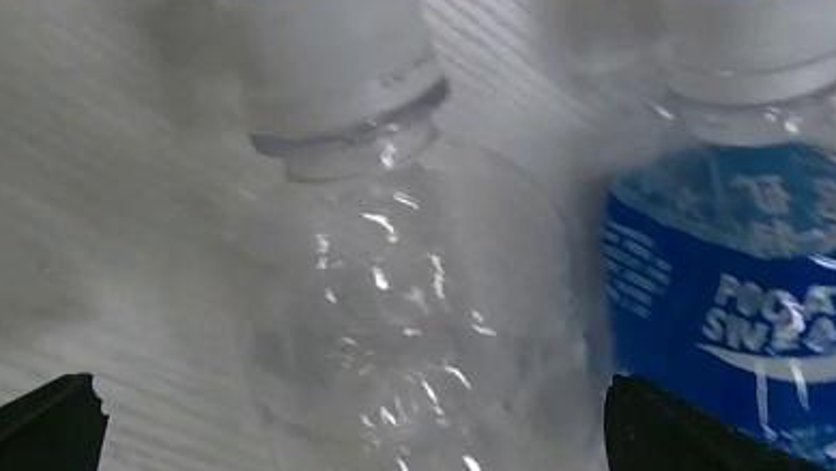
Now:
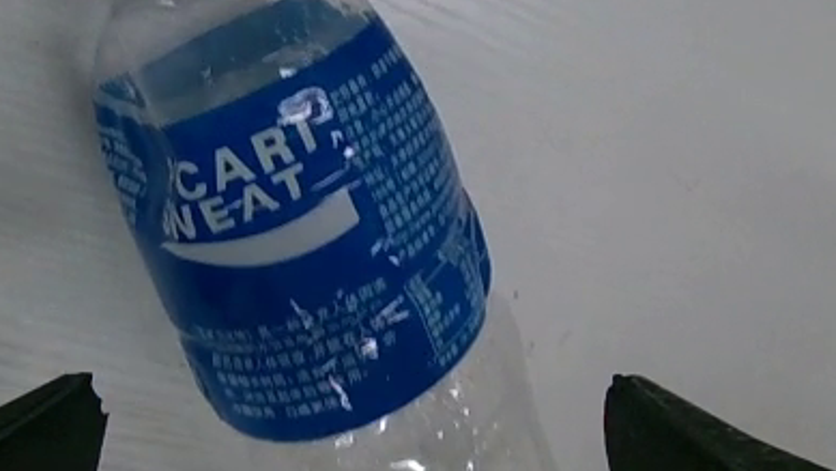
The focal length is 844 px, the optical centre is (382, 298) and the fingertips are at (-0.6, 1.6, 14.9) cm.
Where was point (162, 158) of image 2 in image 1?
[714, 274]
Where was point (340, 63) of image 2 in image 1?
out of view
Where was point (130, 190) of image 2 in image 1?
[643, 287]
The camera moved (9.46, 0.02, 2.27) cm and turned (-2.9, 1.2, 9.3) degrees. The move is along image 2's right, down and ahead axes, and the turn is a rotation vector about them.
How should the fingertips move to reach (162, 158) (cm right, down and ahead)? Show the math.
In image 1: (714, 274)
Lens distortion: small
With the camera's turn undone = (714, 274) rotated by (2.9, -1.2, -9.3) degrees = (684, 180)
Disparity in x = 684 - 162 = 522 px
Pixels from centre = 684 - 382 = 302 px
Depth = (focal length · move right - pixels from centre · move ahead) / disparity = (844 · 9.46 - 302 · 2.27) / 522 = (7984.24 - 685.54) / 522 = 7298.7 / 522 = 14.0 cm
Right of the camera = (x - centre x) · depth / focal length = (162 - 382) · 14.0 / 844 = -3.6 cm
Down from the camera = (y - centre y) · depth / focal length = (158 - 298) · 14.0 / 844 = -2.3 cm
Offset = (right, down, depth) - fingertips = (-3.6, -2.3, 14.0) - (-0.6, 1.6, 14.9) = (-3.0, -3.9, -0.9) cm
Is that point where the fingertips would close? no
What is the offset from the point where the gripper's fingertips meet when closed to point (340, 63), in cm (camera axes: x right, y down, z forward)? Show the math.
In image 1: out of view, so can't triangulate
Depth by eye ≈ 13.0 cm
Right of the camera = (x - centre x) · depth / focal length = (340 - 382) · 13.0 / 844 = -0.6 cm
Down from the camera = (y - centre y) · depth / focal length = (63 - 298) · 13.0 / 844 = -3.6 cm
Offset = (right, down, depth) - fingertips = (-0.6, -3.6, 13.0) - (-0.6, 1.6, 14.9) = (0.0, -5.2, -1.9) cm
Is that point where the fingertips would close? no
